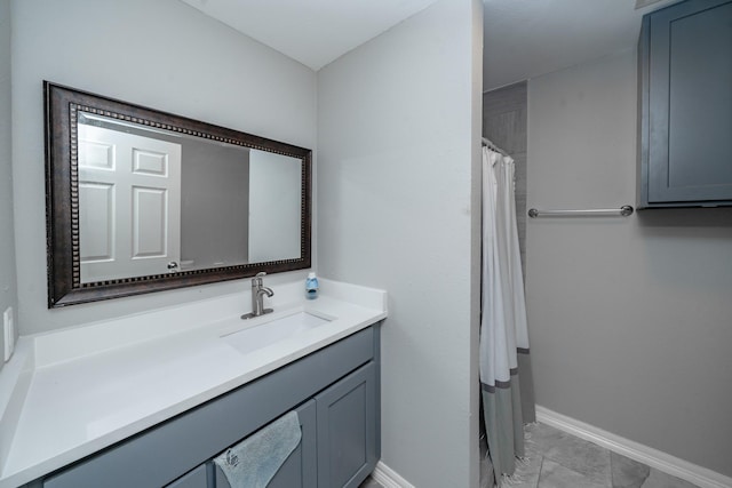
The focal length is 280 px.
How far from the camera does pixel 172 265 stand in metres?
1.22

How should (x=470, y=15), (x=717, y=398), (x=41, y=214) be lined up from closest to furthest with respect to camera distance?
(x=41, y=214), (x=470, y=15), (x=717, y=398)

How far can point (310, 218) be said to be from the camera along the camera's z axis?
70.1 inches

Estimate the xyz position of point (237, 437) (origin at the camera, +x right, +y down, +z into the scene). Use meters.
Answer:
(-0.40, 0.61, 0.88)

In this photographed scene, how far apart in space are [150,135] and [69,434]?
3.42 feet

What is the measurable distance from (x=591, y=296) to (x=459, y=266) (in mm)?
1146

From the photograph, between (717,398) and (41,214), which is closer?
(41,214)

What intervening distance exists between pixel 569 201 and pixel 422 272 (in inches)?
47.5

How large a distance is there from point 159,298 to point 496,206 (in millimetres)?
1671

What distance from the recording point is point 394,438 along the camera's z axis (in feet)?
4.73

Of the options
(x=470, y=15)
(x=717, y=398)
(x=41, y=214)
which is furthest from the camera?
(x=717, y=398)

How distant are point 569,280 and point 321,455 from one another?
5.74 ft

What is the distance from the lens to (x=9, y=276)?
0.83m

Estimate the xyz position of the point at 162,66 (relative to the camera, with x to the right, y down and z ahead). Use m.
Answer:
(-0.87, -0.76, 1.19)

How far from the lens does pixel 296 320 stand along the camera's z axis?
1.51m

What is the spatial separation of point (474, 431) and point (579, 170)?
1.64 m

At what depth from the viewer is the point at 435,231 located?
1.27m

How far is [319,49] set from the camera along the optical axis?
158 centimetres

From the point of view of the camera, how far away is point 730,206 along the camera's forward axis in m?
1.30

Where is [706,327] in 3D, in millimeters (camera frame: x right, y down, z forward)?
(1731, 425, 1424)

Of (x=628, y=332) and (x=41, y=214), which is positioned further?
(x=628, y=332)

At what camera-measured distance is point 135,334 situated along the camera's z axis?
111cm

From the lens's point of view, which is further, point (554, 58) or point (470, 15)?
point (554, 58)
